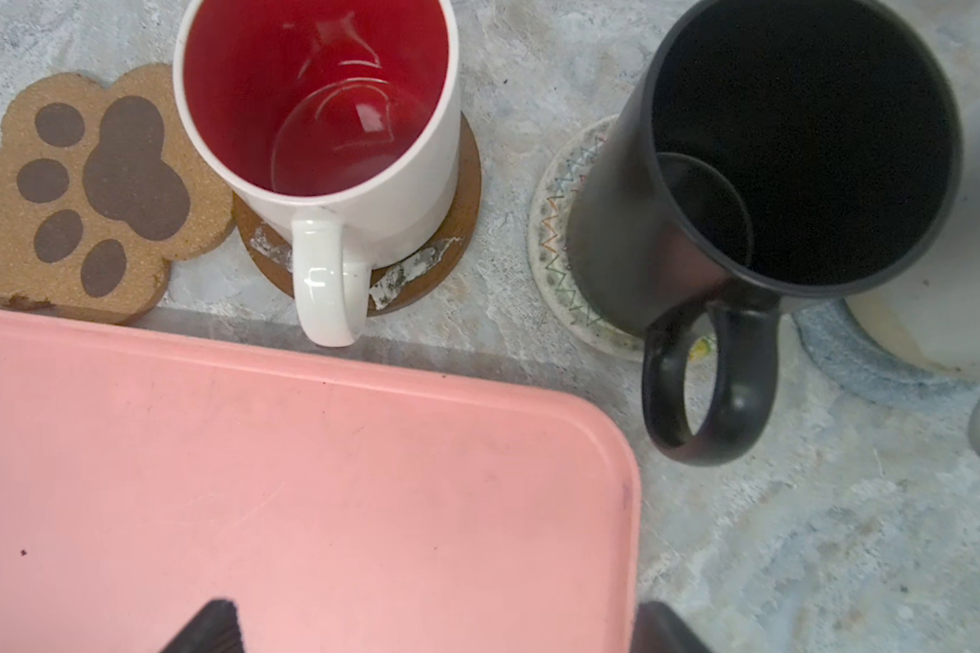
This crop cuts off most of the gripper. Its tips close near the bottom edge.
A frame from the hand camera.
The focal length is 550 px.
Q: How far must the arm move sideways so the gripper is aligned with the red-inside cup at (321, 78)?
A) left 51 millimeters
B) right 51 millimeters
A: A
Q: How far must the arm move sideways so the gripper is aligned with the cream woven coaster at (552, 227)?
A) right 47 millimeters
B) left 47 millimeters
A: A
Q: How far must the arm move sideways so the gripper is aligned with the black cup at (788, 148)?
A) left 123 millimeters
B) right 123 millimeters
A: B
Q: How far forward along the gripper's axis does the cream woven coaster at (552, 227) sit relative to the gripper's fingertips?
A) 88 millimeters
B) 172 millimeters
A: B
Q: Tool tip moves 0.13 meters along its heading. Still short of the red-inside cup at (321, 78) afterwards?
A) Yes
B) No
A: A
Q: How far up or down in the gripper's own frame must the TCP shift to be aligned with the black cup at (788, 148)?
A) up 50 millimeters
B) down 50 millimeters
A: A
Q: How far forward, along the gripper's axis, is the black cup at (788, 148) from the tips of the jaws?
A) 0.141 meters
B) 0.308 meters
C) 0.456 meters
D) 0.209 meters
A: A
